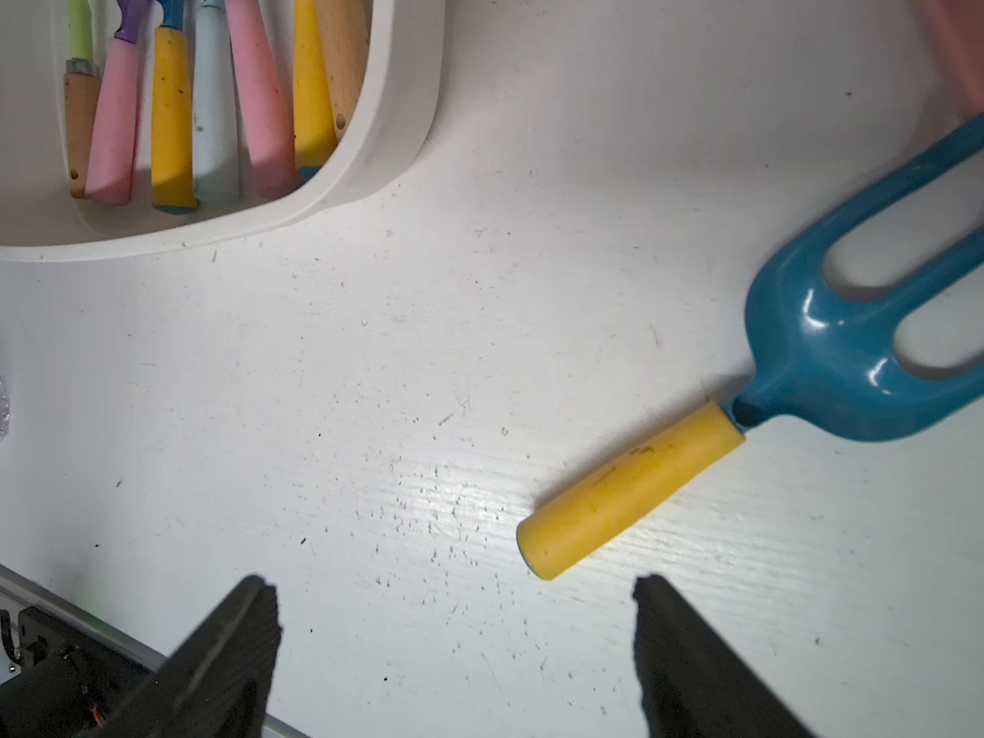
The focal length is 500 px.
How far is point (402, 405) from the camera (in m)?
0.267
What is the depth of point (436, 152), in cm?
24.9
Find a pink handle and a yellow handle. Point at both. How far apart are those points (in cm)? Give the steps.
Pink handle: at (117, 109), depth ≈ 32.9 cm
Yellow handle: at (601, 507), depth ≈ 20.2 cm
Gap across the image ≈ 34.4 cm
Depth gap = 32.9 − 20.2 = 12.7 cm
Straight-line distance = √(gap across the image² + depth gap²) = √(34.4² + 12.7²) = 36.7 cm
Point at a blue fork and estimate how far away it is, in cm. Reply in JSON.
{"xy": [833, 377], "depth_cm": 17.5}
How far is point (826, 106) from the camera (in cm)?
17.8
